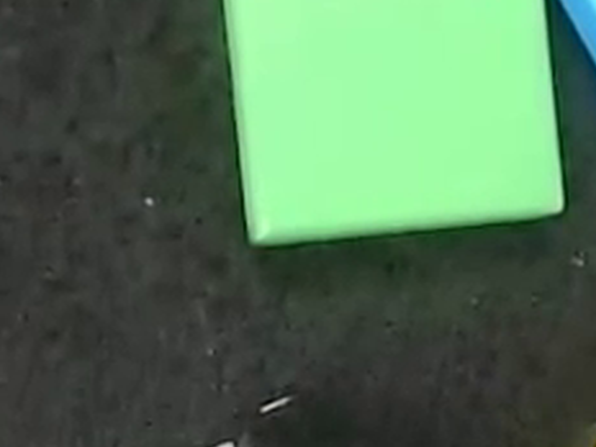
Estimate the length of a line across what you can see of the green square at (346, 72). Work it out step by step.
Real span ≈ 3.7 cm
Endpoints: (234, 84), (549, 53)
Span in pixels = √((549 − 234)² + (84 − 53)²) = 317 px
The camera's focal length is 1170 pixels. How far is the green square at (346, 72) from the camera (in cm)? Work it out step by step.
Depth = focal length × real span / span in pixels = 1170 × 3.7 / 317 = 13.7 cm
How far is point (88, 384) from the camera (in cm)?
13.8
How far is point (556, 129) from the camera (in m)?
0.136
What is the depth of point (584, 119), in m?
0.146
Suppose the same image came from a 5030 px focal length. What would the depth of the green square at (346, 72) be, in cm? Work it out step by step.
Depth = focal length × real span / span in pixels = 5030 × 3.7 / 317 = 58.7 cm
